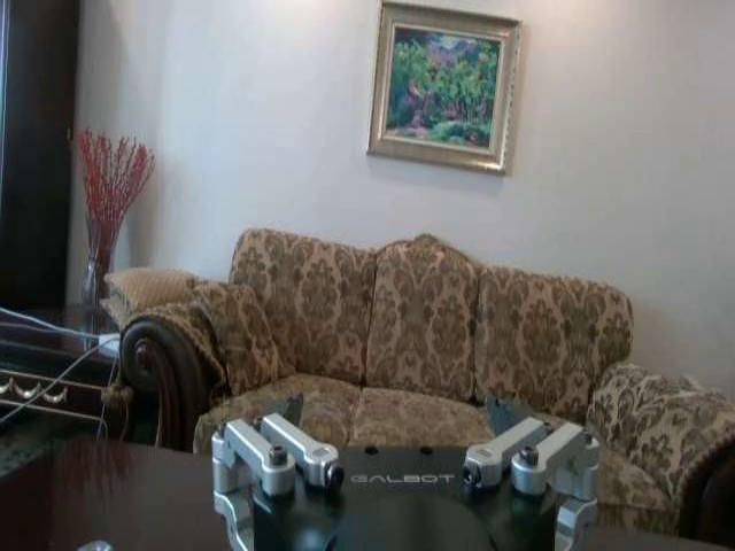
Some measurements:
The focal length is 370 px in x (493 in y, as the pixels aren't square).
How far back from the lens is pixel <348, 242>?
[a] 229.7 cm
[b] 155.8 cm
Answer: a
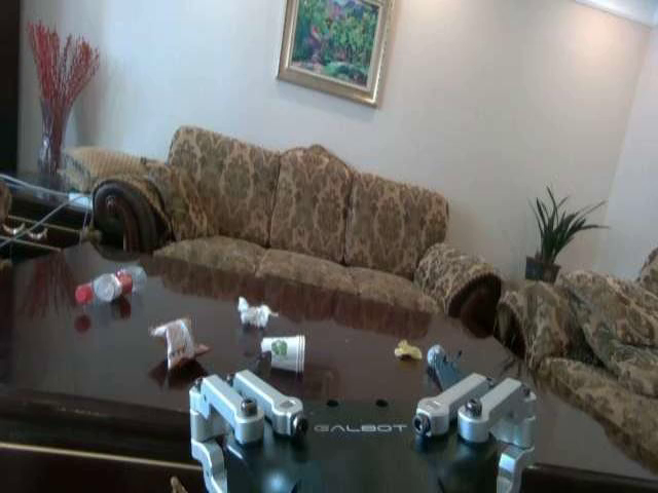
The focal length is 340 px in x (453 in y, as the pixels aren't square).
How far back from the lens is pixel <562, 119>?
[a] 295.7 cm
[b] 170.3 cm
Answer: a
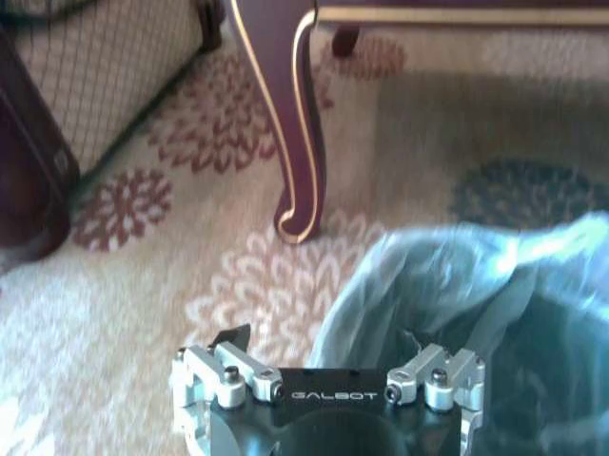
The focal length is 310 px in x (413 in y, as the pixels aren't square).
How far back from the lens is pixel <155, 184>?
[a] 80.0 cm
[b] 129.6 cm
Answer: a
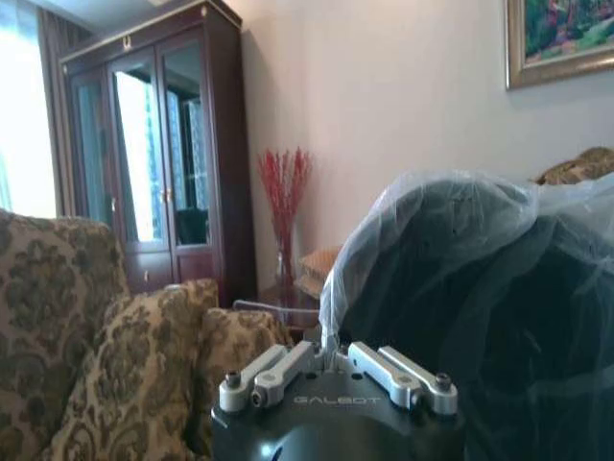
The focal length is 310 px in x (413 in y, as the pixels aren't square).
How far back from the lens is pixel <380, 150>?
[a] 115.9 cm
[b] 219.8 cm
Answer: b
